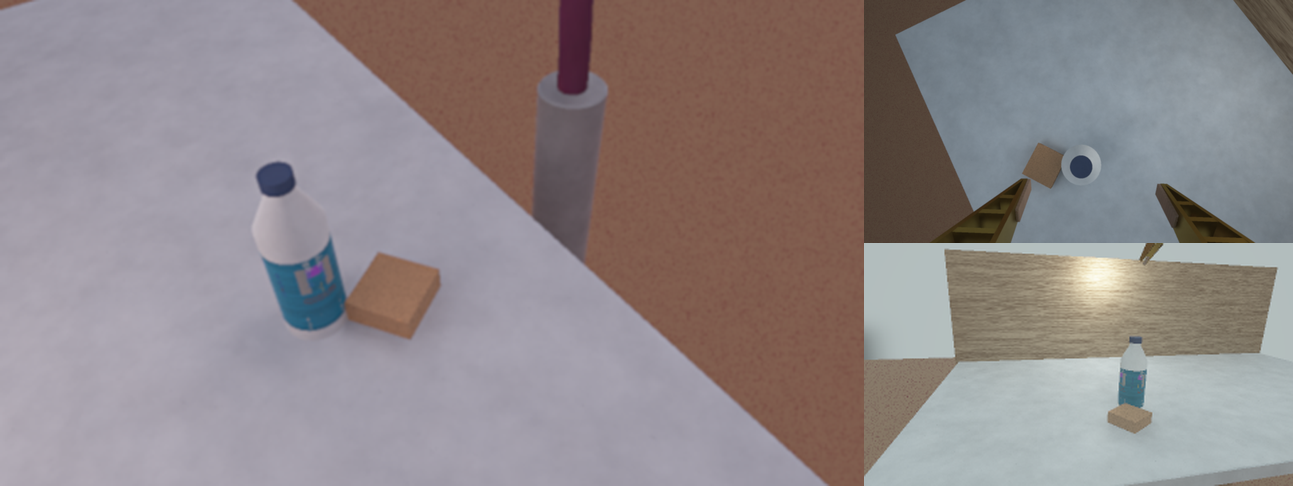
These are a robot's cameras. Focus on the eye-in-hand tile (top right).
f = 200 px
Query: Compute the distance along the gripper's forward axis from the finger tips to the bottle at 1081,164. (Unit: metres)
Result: 0.143 metres or so.
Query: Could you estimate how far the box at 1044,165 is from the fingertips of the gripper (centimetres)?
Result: Close to 33.0 centimetres.
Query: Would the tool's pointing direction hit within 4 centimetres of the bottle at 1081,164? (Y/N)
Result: N
